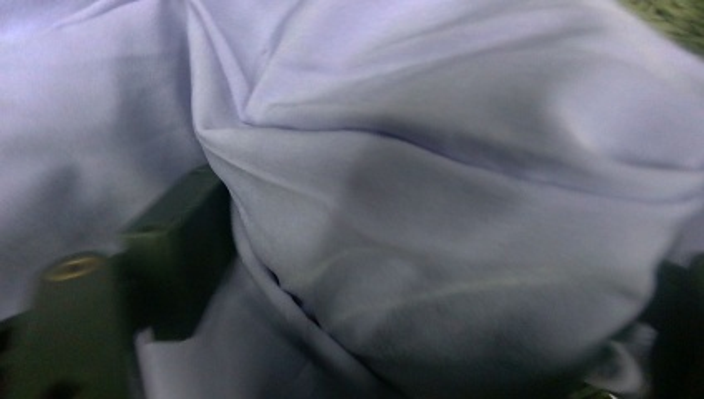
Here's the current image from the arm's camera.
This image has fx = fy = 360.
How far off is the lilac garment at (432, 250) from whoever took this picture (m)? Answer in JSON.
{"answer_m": 0.087}
